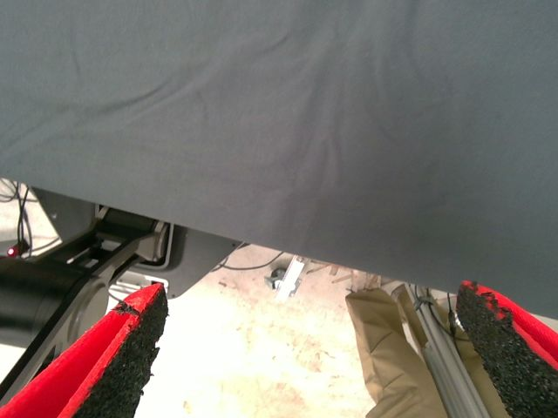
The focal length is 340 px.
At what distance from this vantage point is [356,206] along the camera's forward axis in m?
0.245

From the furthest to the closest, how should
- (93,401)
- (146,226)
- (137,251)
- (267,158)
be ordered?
(146,226) → (137,251) → (267,158) → (93,401)

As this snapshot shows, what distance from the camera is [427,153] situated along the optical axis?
22.5 centimetres

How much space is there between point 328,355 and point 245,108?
62.53 inches

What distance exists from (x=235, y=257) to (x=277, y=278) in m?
0.194

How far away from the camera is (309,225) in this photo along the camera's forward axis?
254 mm

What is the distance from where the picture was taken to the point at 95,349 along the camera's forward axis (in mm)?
69

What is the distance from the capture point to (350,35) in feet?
0.638

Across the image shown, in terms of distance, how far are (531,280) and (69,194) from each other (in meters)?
0.368

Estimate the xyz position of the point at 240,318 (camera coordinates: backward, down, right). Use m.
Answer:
(-1.497, 0.511, -0.197)

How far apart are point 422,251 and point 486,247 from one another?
48 millimetres

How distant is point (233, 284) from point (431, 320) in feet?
2.593

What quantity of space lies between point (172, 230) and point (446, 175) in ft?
2.669

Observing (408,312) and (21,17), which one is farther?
(408,312)

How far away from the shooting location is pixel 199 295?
145.0cm

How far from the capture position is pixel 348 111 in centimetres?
21.4

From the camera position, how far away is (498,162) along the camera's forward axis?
0.226 metres

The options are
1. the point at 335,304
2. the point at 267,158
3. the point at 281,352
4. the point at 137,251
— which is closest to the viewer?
the point at 267,158

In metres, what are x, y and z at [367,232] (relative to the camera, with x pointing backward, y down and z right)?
(-0.254, 0.021, 0.063)

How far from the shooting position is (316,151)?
0.228 m

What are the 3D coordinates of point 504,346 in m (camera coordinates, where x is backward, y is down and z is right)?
(-0.077, 0.033, 0.051)

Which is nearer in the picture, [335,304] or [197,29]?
[197,29]

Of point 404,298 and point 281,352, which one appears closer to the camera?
point 404,298
